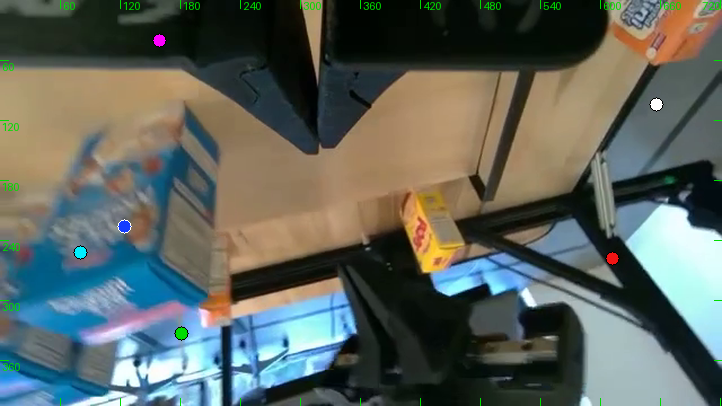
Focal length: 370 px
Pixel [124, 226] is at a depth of 167mm.
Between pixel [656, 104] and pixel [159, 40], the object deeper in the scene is pixel [656, 104].
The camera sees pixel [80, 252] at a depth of 165mm.
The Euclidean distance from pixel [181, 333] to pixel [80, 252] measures 3088mm.
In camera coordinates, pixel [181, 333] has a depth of 2822mm.
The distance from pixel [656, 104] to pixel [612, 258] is 257mm.
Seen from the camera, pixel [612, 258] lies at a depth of 622mm.
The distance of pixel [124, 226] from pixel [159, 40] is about 160mm.
